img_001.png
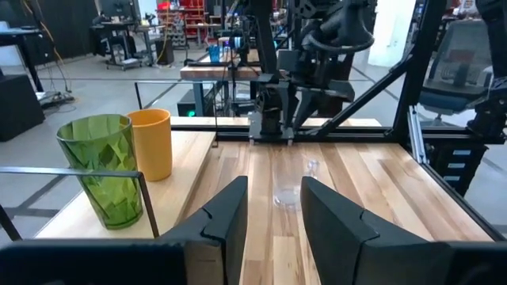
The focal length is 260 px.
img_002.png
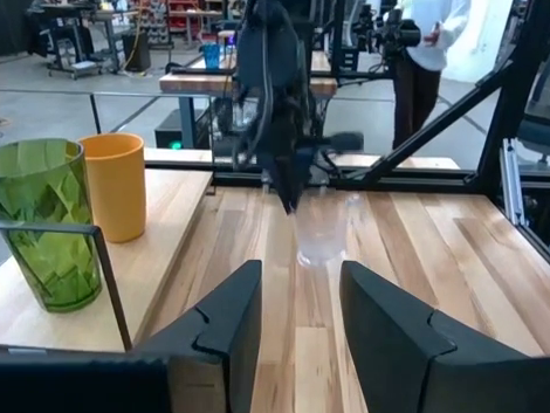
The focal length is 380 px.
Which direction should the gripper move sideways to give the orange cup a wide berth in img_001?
right

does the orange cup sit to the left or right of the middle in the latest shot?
left

